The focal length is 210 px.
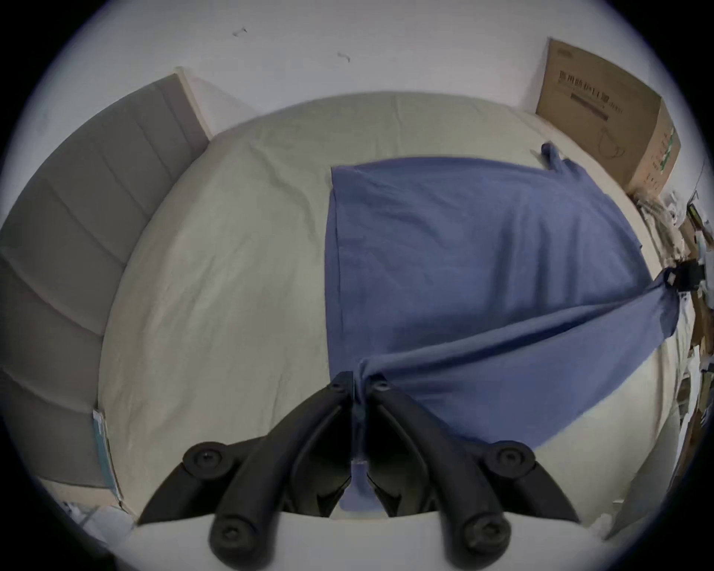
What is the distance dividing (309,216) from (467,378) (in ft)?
0.75

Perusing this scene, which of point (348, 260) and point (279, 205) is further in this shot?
point (279, 205)

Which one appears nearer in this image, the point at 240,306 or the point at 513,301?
the point at 513,301

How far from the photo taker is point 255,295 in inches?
7.47

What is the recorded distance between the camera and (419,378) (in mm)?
143

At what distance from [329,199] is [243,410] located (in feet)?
0.79

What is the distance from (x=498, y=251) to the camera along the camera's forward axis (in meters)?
0.19

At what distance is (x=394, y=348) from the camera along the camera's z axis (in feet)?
0.50

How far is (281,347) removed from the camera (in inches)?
6.43

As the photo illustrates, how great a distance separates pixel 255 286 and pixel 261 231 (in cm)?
7.8

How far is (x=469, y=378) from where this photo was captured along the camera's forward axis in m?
0.14

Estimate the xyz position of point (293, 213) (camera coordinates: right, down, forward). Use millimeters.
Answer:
(-77, -88, 239)

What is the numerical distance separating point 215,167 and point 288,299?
1.477ft

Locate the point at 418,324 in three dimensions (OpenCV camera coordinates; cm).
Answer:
(4.8, 3.0, 16.0)

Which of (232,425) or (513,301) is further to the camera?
(513,301)

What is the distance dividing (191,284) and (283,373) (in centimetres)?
17.2

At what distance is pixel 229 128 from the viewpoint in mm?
585

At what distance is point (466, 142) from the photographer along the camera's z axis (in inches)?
12.11

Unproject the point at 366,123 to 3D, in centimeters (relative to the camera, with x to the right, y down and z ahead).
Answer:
(2.1, -35.6, 37.2)

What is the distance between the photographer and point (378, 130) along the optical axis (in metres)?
0.35

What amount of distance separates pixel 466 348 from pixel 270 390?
6.16 inches
